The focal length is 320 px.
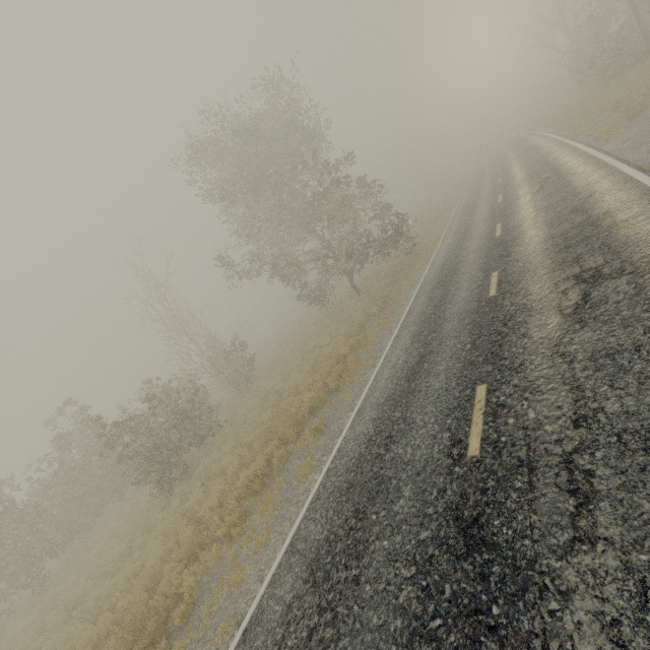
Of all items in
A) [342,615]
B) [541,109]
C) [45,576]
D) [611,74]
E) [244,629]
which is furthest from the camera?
[541,109]

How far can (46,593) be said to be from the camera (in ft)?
49.6

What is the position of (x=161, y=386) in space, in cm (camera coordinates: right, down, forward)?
(-1171, 441, 2334)

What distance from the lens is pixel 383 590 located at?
3818mm

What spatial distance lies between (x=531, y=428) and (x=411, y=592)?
8.05 ft

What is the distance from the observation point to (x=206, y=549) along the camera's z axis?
8273 millimetres

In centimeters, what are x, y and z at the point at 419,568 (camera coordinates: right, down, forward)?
(109, 279, 373)

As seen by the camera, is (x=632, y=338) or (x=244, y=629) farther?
(x=244, y=629)

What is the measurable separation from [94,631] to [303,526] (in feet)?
23.3

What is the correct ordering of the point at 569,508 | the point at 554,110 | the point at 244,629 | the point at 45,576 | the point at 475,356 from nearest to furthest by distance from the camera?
the point at 569,508
the point at 244,629
the point at 475,356
the point at 45,576
the point at 554,110

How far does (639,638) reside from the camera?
7.41 ft

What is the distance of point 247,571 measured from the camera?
640 centimetres

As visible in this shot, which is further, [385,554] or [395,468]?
[395,468]

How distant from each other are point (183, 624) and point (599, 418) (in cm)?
807

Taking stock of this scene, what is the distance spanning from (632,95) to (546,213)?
37.3ft

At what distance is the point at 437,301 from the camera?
1082 centimetres

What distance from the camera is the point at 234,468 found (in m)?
10.8

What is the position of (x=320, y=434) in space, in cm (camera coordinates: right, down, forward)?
(-13, 311, 925)

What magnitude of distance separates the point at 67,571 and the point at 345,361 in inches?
693

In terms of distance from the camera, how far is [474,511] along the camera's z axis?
12.6 feet

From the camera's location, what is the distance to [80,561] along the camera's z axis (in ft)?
51.9

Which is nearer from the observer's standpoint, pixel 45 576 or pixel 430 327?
pixel 430 327
